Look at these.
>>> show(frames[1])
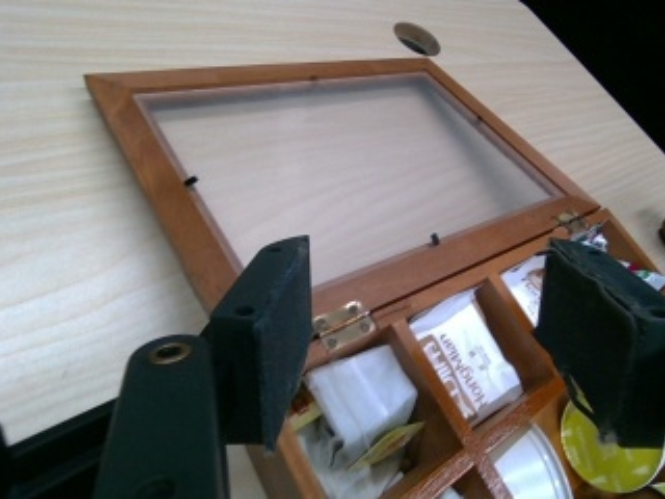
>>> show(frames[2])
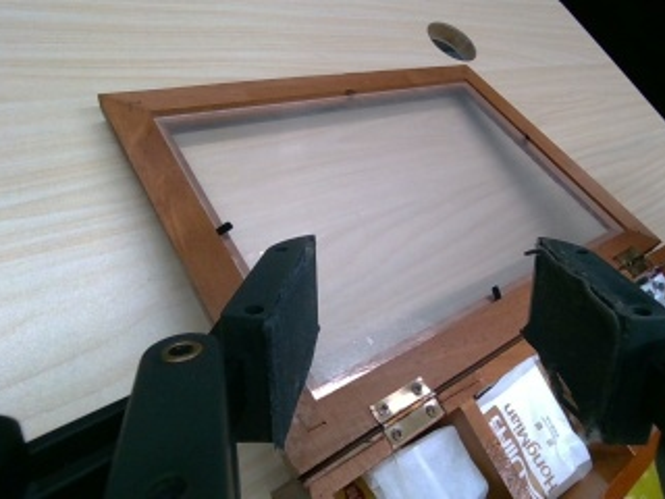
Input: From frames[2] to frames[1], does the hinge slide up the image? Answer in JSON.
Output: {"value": "yes"}
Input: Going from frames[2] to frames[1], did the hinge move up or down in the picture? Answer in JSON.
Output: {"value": "up"}
